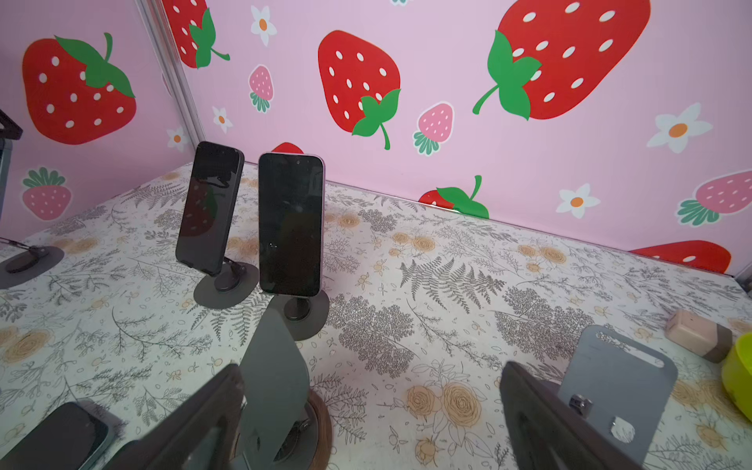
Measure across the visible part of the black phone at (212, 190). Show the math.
True size ≈ 14.6 cm
Opposite edges: (196, 269), (222, 145)
Size in pixels = √((222 − 196)² + (269 − 145)²) = 127 px
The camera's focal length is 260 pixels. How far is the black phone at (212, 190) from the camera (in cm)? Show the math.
Distance from the camera = focal length × true size ÷ size in pixels = 260 × 14.6 ÷ 127 = 29.9 cm
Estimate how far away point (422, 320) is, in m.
0.342
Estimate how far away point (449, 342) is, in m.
0.320
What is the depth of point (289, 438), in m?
0.231
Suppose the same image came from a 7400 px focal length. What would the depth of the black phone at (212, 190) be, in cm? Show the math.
Distance from the camera = focal length × true size ÷ size in pixels = 7400 × 14.6 ÷ 127 = 850.7 cm
